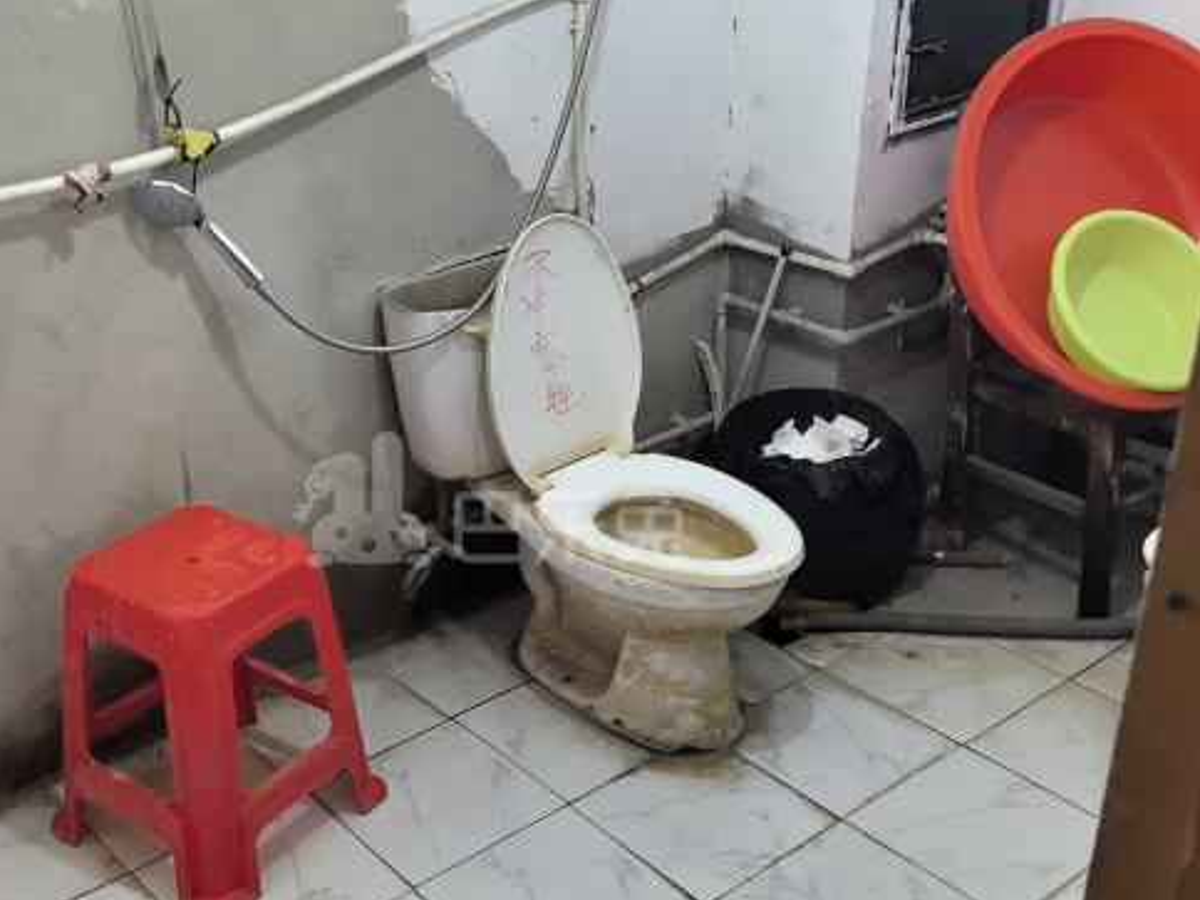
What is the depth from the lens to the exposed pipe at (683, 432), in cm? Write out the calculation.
Edge pixels: (635, 451), (719, 414)
Actual span across the line of sight ~ 19.2 cm
Apparent span = sqrt((719 - 635)**2 + (451 - 414)**2) = 92 px
Focal length ~ 1550 px
Depth = focal length * actual span / apparent span = 1550 * 19.2 / 92 = 323.5 cm
